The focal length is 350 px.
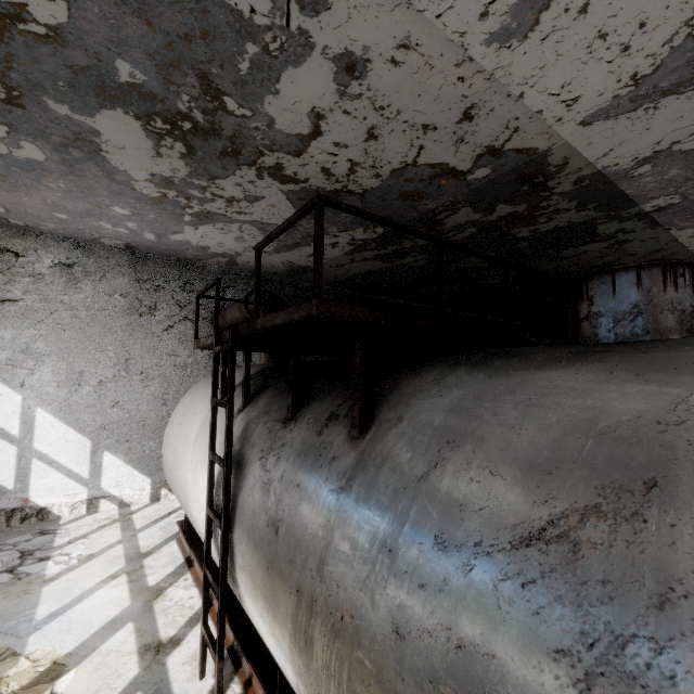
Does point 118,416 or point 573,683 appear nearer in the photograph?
point 573,683

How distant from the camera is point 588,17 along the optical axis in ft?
10.8

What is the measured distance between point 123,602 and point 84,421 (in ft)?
16.8

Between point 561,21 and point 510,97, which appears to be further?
point 510,97

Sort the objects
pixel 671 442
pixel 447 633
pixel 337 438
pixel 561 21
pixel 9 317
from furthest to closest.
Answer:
pixel 9 317 > pixel 561 21 > pixel 337 438 > pixel 447 633 > pixel 671 442

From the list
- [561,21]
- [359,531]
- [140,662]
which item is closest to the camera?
[359,531]

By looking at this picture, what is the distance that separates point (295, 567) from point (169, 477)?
207 inches

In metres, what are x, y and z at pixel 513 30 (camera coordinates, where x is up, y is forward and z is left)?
(3.13, 3.44, -1.65)

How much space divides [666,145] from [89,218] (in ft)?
35.2

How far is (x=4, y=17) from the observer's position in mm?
3371

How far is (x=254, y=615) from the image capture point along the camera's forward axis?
310 centimetres

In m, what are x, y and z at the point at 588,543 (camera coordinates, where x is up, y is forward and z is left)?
(-0.70, 1.23, -0.85)

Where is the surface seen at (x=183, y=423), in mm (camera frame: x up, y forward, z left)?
(-1383, 6277, 2952)

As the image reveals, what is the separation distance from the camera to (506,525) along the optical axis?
1.45 m

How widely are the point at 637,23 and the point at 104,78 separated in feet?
18.6

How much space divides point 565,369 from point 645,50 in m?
4.08

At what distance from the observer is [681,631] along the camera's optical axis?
978 mm

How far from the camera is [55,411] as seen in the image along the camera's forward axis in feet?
27.7

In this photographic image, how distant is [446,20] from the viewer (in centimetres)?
334

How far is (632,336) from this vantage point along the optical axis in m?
2.13

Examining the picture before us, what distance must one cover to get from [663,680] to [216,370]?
396cm

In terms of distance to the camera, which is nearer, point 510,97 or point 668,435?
point 668,435

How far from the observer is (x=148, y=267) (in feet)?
32.1
